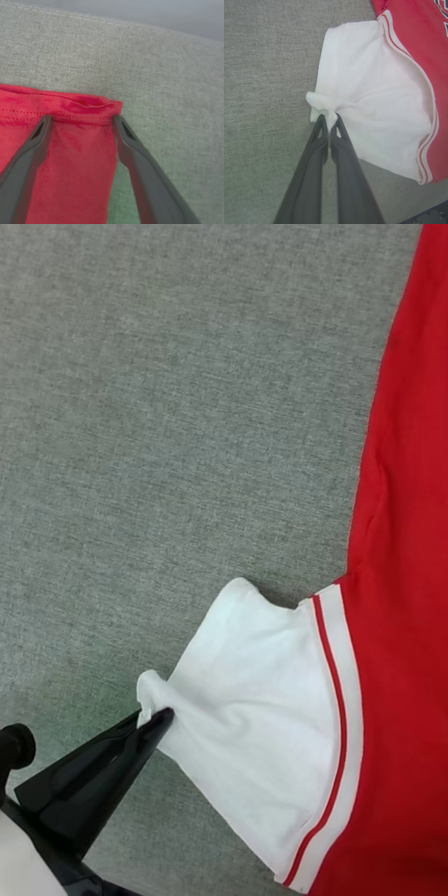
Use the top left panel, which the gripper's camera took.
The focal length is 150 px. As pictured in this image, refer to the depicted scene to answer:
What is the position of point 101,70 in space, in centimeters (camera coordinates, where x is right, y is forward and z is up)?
(-0.9, 12.5, 3.4)

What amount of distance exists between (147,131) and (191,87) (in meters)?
0.06

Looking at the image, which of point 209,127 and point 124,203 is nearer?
point 124,203

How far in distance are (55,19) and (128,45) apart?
0.226 feet

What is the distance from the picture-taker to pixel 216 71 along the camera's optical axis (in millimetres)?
147

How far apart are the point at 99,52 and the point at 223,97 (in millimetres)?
109

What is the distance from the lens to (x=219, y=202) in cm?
11.7

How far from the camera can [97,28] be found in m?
0.13

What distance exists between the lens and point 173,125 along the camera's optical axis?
12.7 centimetres

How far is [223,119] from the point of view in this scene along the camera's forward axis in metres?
0.14

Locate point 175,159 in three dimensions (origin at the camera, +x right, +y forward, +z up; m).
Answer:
(0.045, 0.120, -0.034)

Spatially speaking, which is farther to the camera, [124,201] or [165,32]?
[165,32]

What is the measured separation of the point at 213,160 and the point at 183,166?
2.5cm

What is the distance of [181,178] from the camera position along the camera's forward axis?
11.8cm

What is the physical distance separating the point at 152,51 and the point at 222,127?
0.08 meters

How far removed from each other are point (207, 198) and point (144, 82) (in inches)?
3.68

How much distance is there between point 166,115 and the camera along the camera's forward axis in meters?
0.13

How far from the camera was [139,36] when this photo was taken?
14.0cm

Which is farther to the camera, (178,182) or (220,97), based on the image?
(220,97)

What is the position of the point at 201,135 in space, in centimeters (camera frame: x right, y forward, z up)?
(6.6, 12.9, -1.8)

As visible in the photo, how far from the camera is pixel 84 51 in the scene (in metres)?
0.12
